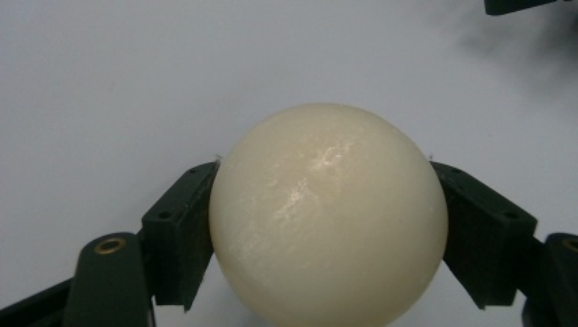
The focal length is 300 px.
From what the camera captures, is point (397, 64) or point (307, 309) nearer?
point (307, 309)

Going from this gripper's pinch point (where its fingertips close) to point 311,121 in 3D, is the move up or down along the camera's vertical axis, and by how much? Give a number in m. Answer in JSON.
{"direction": "up", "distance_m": 0.019}

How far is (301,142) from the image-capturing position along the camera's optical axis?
76 mm

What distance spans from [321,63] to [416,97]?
71 millimetres

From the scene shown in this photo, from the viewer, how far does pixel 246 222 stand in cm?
7.1

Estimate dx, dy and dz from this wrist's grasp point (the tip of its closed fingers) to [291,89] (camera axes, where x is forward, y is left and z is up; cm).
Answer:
(9.0, 0.8, 5.9)

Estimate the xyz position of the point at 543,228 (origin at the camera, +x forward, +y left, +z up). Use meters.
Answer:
(0.162, -0.140, -0.036)

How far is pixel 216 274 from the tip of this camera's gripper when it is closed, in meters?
0.074

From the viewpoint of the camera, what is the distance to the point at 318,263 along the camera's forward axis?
66mm

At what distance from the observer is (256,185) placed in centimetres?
7.3

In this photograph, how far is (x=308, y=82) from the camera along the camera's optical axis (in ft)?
0.680

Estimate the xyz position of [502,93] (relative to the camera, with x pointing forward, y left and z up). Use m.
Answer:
(0.207, -0.150, 0.050)

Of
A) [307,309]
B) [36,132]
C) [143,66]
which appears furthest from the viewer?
[143,66]

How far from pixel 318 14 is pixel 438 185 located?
208mm

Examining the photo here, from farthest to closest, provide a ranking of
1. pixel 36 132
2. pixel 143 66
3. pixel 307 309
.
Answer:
pixel 143 66 → pixel 36 132 → pixel 307 309

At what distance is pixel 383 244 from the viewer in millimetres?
67

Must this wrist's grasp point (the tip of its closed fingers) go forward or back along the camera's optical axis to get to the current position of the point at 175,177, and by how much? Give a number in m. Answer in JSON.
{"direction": "forward", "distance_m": 0.058}

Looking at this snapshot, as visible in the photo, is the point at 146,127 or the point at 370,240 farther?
the point at 146,127

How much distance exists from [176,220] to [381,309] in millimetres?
51

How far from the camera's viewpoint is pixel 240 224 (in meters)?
0.071

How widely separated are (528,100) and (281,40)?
0.181m

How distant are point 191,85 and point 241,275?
6.61 inches

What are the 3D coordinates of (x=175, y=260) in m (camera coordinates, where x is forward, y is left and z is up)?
(0.067, 0.026, -0.022)

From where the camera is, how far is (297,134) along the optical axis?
0.255ft

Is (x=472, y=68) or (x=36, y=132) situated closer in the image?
(x=36, y=132)

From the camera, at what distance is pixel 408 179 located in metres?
0.073
